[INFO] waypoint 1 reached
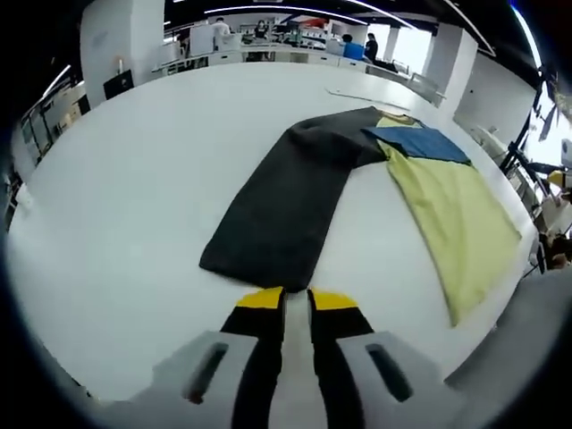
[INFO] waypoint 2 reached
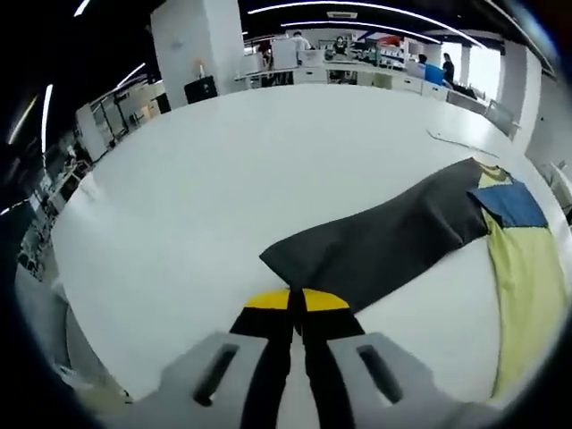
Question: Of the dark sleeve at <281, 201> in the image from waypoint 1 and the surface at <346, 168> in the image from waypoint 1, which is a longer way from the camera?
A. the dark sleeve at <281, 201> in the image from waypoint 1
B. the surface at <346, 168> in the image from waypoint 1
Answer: B

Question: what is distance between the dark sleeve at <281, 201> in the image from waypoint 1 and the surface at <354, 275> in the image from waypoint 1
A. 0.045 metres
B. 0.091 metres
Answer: B

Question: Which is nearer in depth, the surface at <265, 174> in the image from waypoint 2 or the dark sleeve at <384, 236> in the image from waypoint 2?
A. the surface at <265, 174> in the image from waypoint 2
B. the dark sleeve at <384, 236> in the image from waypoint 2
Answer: B

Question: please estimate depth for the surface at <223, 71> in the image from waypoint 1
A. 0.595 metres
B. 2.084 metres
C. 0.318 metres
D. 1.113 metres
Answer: A

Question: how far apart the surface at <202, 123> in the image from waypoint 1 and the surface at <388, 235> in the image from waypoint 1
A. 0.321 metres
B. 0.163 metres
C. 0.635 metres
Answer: A

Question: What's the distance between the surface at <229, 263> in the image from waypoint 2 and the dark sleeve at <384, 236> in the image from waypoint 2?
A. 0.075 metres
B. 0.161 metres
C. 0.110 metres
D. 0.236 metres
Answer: B

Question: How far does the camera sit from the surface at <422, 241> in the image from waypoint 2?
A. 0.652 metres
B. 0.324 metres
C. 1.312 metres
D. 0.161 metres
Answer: D

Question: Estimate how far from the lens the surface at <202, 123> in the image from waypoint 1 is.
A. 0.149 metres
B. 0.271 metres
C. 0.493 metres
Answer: B

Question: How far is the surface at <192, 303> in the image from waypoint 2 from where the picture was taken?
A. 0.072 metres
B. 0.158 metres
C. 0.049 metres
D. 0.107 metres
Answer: B

